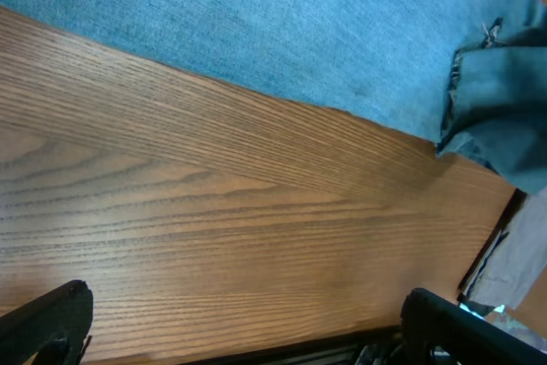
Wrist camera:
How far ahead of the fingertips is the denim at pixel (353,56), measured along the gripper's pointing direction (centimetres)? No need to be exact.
23 cm in the pointing direction.
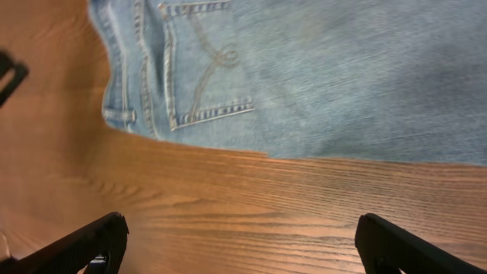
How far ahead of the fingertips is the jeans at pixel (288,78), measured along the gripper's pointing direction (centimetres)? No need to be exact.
18 cm in the pointing direction.
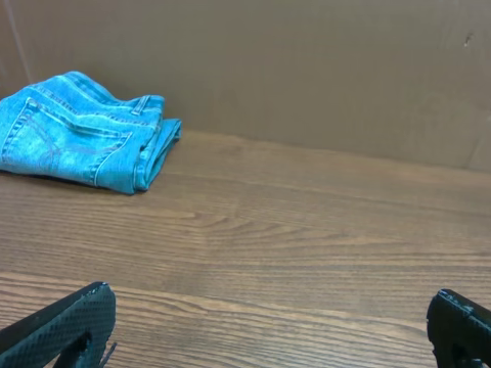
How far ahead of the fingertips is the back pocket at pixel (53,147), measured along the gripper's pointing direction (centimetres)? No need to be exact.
29 cm in the pointing direction.
